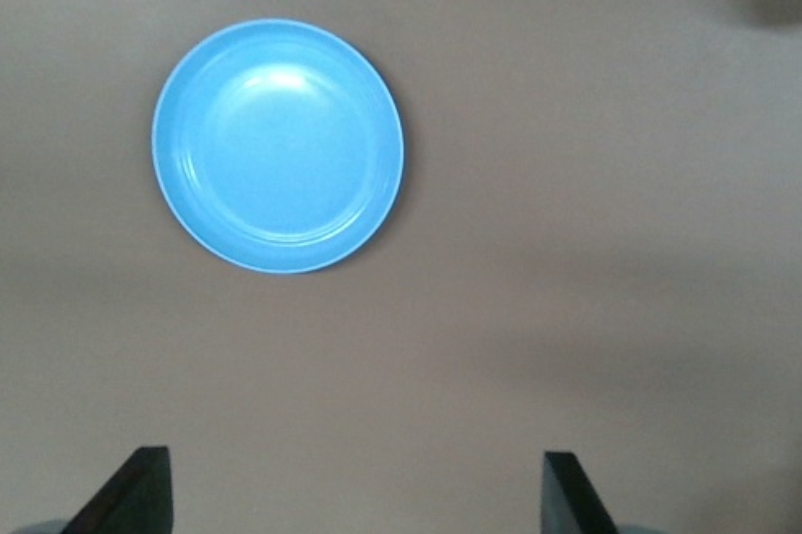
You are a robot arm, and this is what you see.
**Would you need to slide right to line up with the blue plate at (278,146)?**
No

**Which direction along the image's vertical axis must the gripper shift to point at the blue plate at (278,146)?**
Up

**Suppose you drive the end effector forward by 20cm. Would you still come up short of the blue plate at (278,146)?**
Yes

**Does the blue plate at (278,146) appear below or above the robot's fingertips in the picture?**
Above

